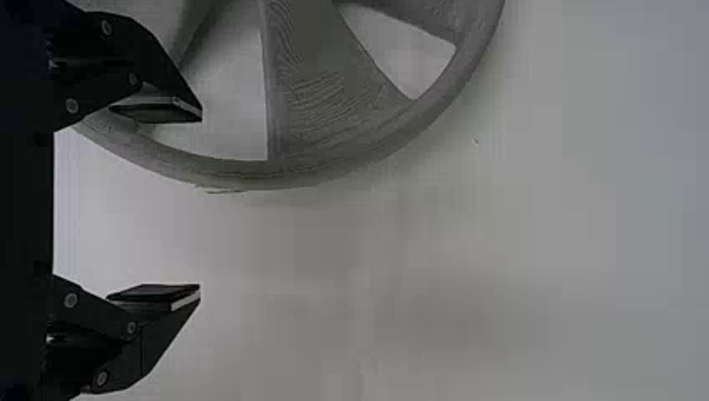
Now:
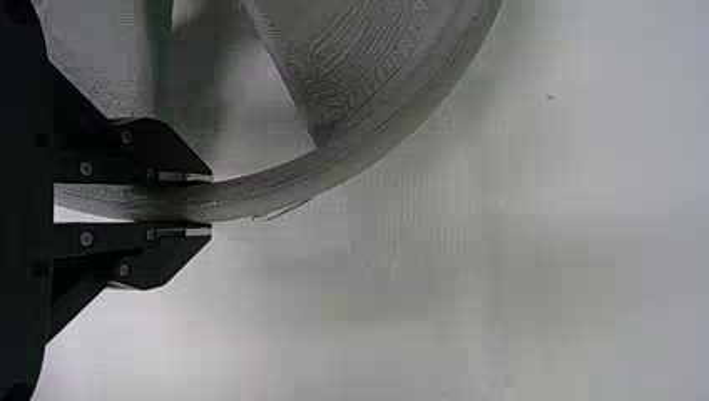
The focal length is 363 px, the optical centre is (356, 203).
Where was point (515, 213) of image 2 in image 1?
[423, 224]
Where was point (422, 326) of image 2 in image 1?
[323, 295]
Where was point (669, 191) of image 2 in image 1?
[544, 240]
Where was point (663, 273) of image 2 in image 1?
[521, 301]
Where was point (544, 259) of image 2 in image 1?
[435, 267]
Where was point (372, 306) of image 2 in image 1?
[286, 268]
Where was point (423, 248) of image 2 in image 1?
[342, 232]
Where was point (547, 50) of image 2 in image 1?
[485, 103]
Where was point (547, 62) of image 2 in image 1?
[483, 112]
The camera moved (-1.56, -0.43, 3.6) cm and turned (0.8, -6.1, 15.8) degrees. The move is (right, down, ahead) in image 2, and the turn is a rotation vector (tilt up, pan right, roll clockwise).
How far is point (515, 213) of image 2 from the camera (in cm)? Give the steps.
Match in image 1: (423, 224)
Lens distortion: small
With the camera's turn undone = (423, 224) rotated by (-0.8, 6.1, -15.8) degrees = (468, 205)
Shift in x = 468 - 515 = -47 px
Pixels from centre = 468 - 356 = 112 px
Depth = (focal length * move right - pixels from centre * move ahead) / shift = (363 * (-1.56) - 112 * 3.6) / (-47) = (-566.28 - 403.2) / (-47) = -969.48 / (-47) = 20.6 cm
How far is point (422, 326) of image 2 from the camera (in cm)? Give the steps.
Match in image 1: (323, 295)
Lens distortion: small
With the camera's turn undone = (323, 295) rotated by (-0.8, 6.1, -15.8) degrees = (388, 301)
Shift in x = 388 - 422 = -34 px
Pixels from centre = 388 - 356 = 32 px
Depth = (focal length * move right - pixels from centre * move ahead) / shift = (363 * (-1.56) - 32 * 3.6) / (-34) = (-566.28 - 115.2) / (-34) = -681.48 / (-34) = 20.0 cm
